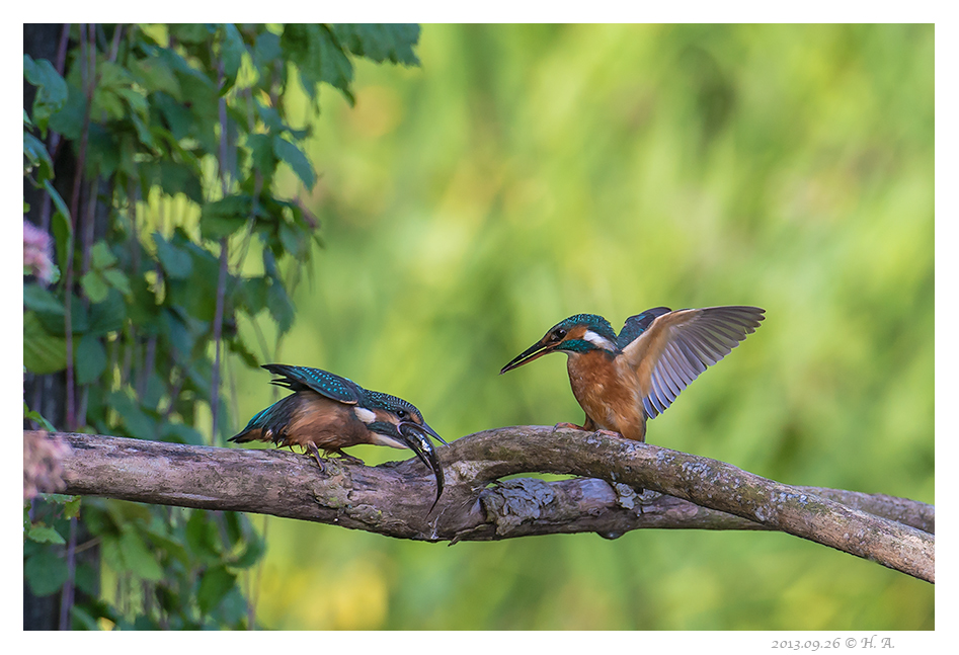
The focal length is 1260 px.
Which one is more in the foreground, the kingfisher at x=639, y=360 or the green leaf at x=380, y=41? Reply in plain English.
The kingfisher is closer.
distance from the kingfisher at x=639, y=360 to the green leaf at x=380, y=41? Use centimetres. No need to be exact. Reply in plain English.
Just about 22 centimeters.
